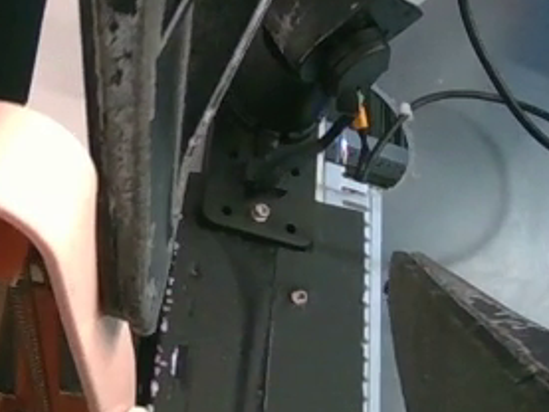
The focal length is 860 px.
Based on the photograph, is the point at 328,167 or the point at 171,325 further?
the point at 328,167

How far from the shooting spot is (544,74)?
2.243 feet

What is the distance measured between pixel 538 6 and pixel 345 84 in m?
0.338

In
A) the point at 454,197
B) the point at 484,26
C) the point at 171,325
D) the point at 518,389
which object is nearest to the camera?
the point at 518,389

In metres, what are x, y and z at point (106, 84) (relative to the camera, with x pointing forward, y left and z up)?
(0.102, 0.021, 0.015)

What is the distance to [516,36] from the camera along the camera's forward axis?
69.4 cm

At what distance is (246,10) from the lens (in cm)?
15.2

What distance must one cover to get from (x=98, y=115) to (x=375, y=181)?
18.13 inches

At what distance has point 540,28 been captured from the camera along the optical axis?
0.711 metres

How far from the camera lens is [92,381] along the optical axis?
0.112m

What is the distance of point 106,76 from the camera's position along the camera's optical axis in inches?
4.01

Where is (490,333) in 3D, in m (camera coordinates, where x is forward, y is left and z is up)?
(0.107, -0.026, -0.015)

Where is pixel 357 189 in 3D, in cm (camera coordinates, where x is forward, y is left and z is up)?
(55.0, -5.1, 1.1)

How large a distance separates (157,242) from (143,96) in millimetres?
21

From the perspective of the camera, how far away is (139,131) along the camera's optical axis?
0.343 ft

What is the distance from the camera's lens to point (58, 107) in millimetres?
511

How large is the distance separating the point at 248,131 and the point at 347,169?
0.244 feet

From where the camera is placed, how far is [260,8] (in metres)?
0.155

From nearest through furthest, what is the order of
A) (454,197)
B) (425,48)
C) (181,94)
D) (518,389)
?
(518,389), (181,94), (454,197), (425,48)

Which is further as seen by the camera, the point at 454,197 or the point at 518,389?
the point at 454,197

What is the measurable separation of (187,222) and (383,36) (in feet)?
0.488

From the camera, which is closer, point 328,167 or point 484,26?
point 328,167

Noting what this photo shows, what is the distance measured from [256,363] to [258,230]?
0.077 m
